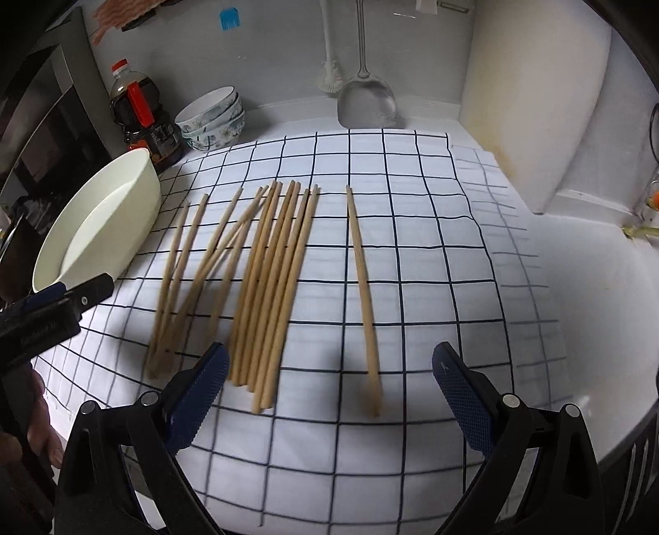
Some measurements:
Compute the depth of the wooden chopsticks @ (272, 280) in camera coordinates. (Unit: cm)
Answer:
Estimated at 22.2 cm.
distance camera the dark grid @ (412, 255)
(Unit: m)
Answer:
0.228 m from the camera.
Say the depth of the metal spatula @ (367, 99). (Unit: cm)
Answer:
Roughly 30.6 cm.
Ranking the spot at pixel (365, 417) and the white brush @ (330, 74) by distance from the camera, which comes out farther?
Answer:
I'd go with the white brush @ (330, 74).
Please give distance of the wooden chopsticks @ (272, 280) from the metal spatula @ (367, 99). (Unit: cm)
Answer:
Somewhere around 30.3 cm.
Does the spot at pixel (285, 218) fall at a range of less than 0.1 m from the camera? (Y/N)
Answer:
N.
